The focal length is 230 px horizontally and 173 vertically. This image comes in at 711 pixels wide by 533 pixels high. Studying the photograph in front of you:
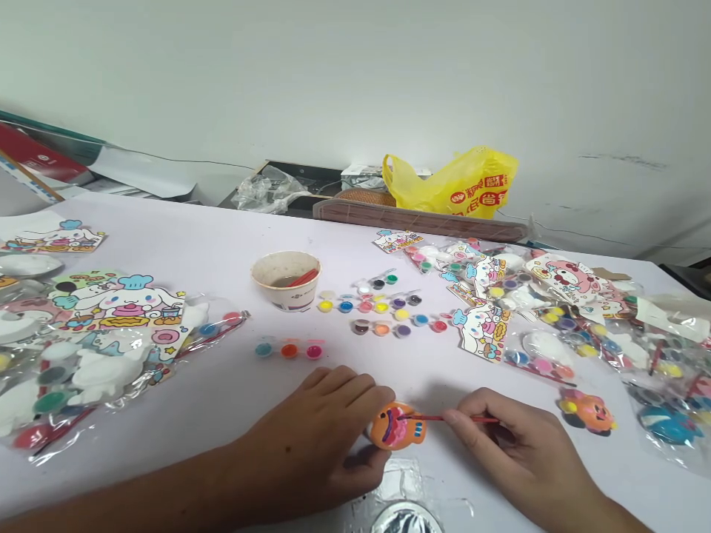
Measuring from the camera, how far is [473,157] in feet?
1.631

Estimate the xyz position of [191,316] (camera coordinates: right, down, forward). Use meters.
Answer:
(-0.181, 0.073, 0.270)

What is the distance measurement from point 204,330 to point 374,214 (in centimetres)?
33.5

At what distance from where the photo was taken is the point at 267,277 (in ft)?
0.956

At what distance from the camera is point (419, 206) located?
53.5 cm

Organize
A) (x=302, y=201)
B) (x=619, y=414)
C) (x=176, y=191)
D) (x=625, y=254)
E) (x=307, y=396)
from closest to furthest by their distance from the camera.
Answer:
(x=307, y=396), (x=619, y=414), (x=302, y=201), (x=176, y=191), (x=625, y=254)

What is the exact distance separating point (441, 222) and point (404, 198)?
0.554 feet

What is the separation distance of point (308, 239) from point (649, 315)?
1.740 ft

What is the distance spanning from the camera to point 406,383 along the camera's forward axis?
0.251 metres

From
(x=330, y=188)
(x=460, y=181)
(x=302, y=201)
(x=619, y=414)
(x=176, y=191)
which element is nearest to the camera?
(x=619, y=414)

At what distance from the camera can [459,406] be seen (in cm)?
19.0

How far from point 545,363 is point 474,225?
12.14 inches

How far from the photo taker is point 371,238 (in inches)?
17.26

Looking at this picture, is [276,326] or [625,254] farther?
[625,254]

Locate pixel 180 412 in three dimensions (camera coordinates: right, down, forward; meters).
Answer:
(-0.151, 0.168, 0.214)

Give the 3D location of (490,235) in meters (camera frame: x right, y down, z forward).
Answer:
(0.280, -0.087, 0.464)

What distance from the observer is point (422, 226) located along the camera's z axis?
17.92 inches

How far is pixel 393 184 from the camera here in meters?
0.572

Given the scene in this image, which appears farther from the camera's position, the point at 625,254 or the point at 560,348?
the point at 625,254

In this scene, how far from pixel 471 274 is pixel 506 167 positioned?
0.385 m

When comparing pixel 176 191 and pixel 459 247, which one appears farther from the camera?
pixel 176 191

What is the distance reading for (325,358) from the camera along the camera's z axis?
26.4 cm

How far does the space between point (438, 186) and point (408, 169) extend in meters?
0.100
